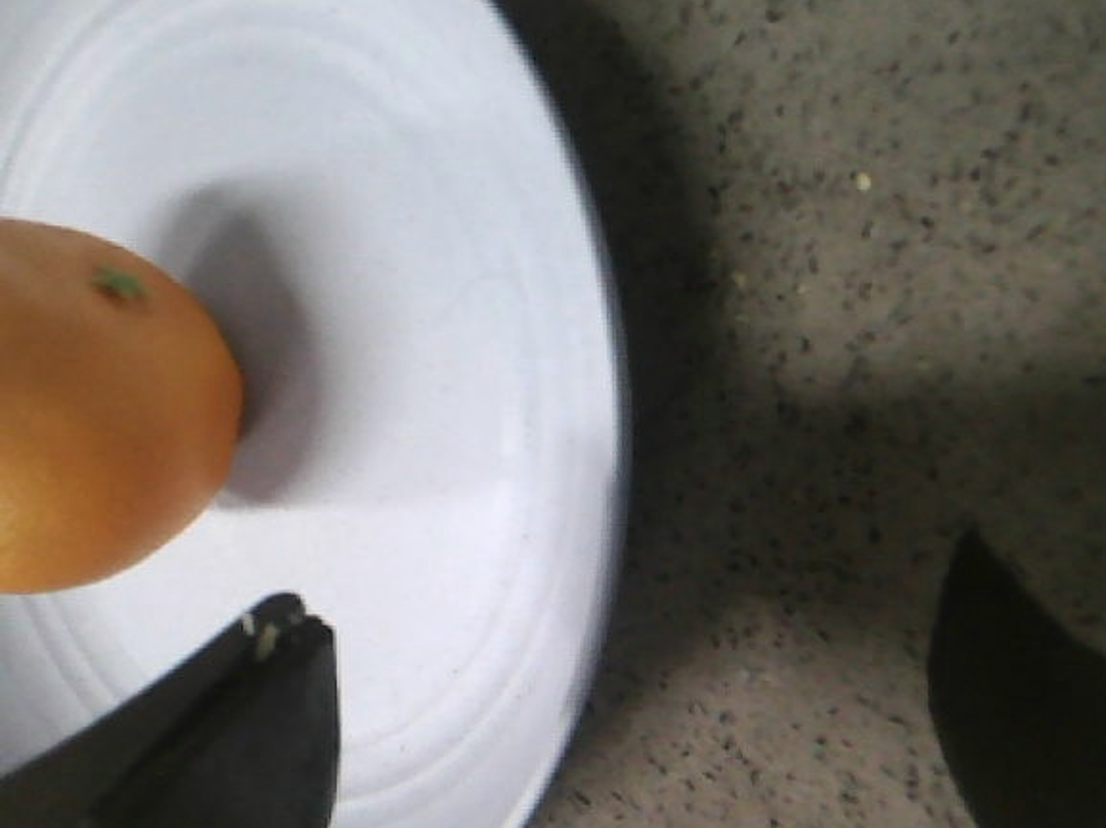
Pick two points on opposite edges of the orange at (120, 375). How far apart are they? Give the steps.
Real span: about 6.2 cm
Edge pixels: (120, 247), (120, 570)
Span in the image = 570 - 247 = 323 px
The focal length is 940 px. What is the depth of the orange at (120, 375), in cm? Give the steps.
Distance = focal length * real span / span in the image = 940 * 6.2 / 323 = 18.0 cm
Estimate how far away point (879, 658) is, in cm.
15.5
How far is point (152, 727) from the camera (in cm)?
8.3
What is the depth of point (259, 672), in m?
0.097
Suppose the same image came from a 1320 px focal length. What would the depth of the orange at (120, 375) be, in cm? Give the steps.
Distance = focal length * real span / span in the image = 1320 * 6.2 / 323 = 25.3 cm
